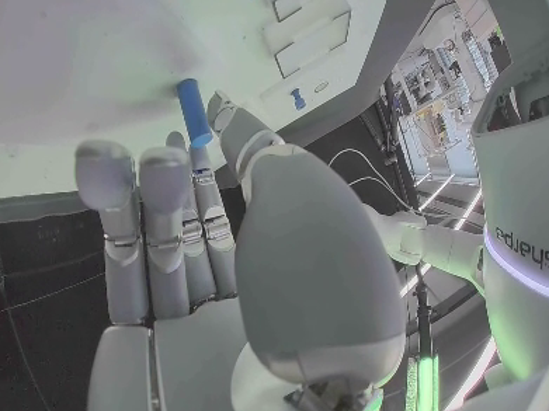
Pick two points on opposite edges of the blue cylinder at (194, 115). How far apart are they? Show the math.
Real size ≈ 4.4 cm
Endpoints: (184, 80), (203, 144)
Size in the image = sqrt((203 - 184)^2 + (144 - 80)^2) = 67 px
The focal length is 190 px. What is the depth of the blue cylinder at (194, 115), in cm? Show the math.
Distance = focal length * real size / size in the image = 190 * 4.4 / 67 = 12.5 cm
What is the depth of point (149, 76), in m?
0.11
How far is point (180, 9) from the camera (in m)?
0.08
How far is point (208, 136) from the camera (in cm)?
12.3
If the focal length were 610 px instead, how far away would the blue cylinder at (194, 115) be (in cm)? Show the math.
Distance = focal length * real size / size in the image = 610 * 4.4 / 67 = 40.1 cm
